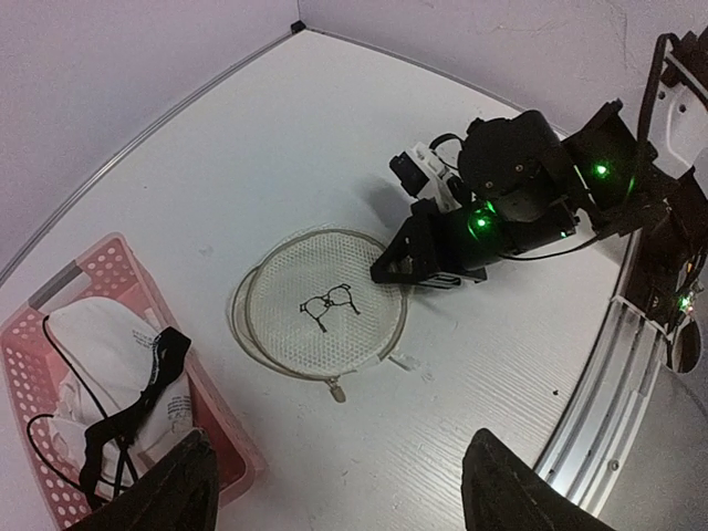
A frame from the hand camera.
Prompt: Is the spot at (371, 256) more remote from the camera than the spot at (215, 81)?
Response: Nope.

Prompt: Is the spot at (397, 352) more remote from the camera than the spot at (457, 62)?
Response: Nope.

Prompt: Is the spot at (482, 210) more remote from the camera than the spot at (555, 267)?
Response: Nope.

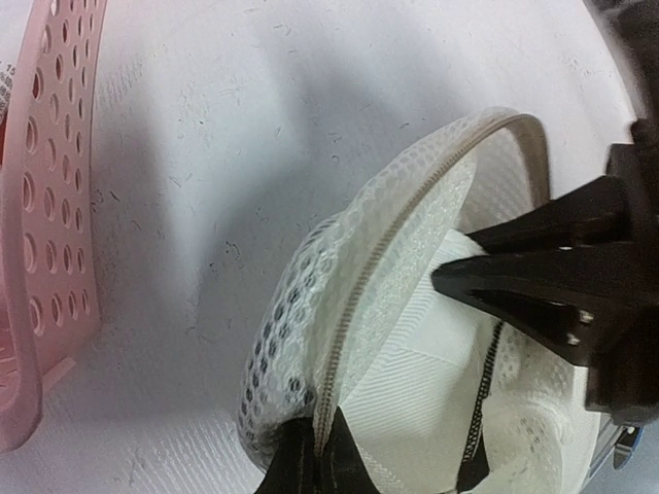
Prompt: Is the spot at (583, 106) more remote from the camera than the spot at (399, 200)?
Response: Yep.

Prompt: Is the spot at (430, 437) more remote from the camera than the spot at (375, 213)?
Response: Yep.

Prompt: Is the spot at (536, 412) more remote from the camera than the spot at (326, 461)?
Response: Yep.

